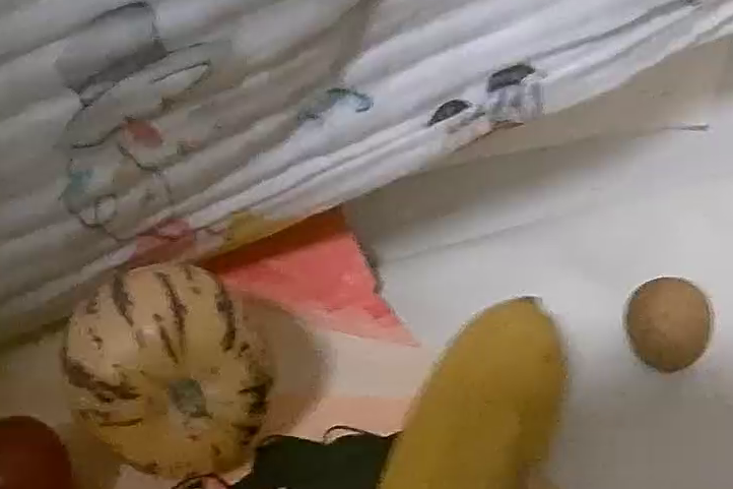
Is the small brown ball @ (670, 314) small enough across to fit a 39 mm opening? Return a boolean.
true

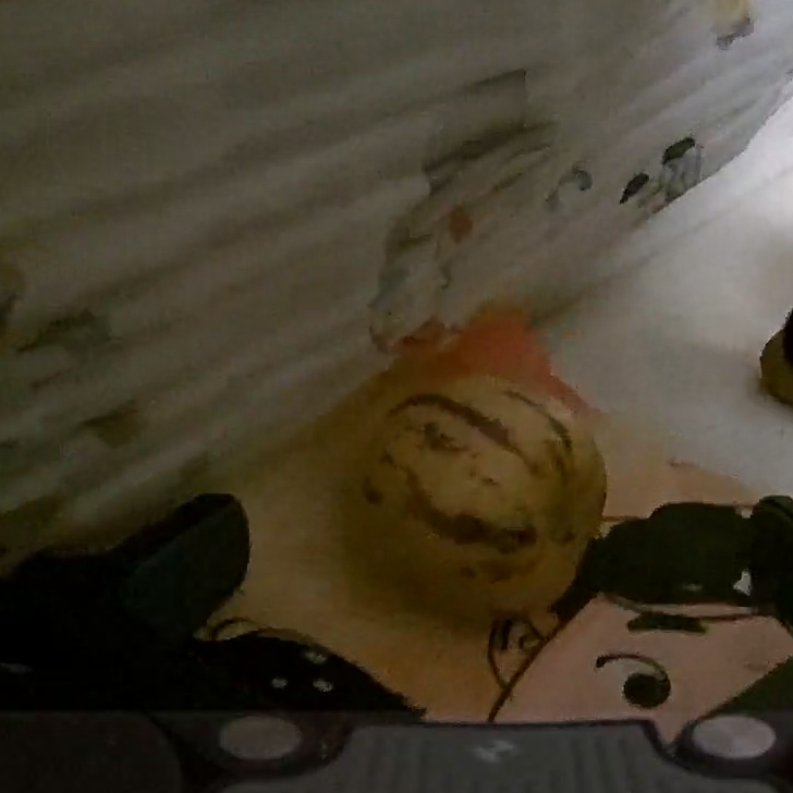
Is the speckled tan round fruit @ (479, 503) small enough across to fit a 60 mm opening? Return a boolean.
true

